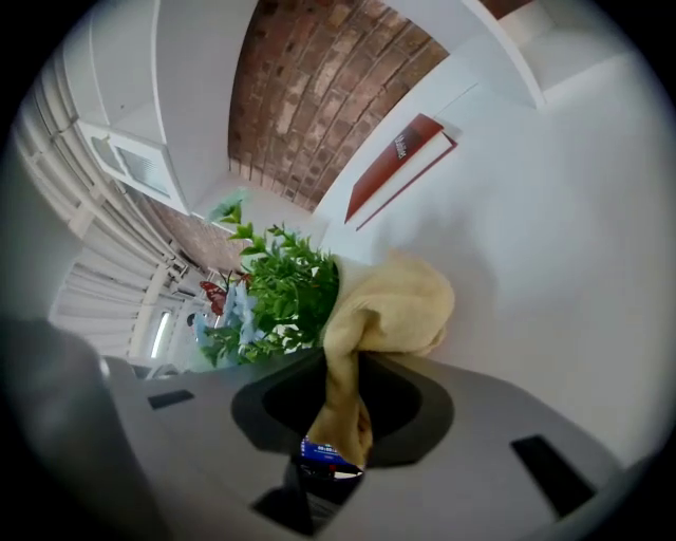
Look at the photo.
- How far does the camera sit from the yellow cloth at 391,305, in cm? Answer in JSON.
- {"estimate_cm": 9.7}
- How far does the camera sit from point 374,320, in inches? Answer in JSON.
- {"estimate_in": 3.9}
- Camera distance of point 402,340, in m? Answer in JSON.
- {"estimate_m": 0.095}
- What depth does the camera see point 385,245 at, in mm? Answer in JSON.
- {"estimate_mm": 246}
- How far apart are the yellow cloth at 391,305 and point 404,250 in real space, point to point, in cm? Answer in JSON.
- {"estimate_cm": 12.7}
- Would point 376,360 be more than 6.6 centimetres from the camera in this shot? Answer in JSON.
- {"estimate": true}
